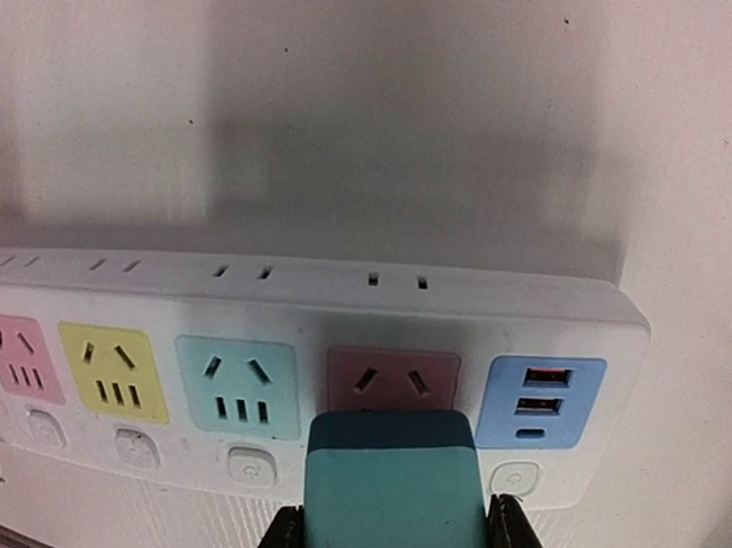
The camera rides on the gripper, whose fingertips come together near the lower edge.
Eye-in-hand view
For the jaws to reach the teal plug at (395, 521), they need to travel 0 mm right, 7 mm up and 3 mm back.
